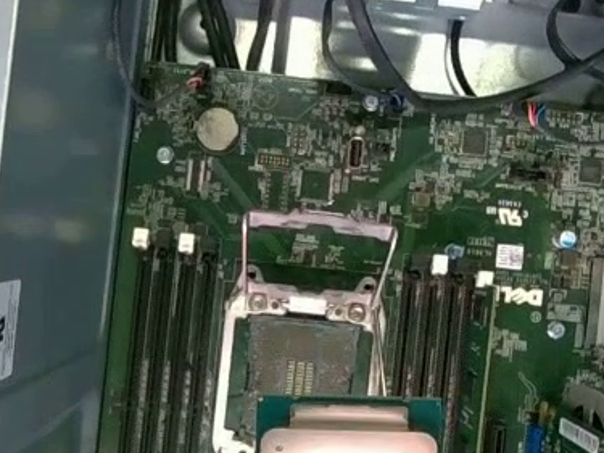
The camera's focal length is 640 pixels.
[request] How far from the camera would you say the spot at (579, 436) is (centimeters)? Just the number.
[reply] 26
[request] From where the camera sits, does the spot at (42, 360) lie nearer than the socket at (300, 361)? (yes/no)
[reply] yes
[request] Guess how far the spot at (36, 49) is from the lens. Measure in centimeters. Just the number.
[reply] 18
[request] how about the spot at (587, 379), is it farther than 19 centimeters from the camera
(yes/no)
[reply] yes
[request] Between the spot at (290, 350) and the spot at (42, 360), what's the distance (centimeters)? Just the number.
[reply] 11
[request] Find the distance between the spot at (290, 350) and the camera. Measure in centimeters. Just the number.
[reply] 30
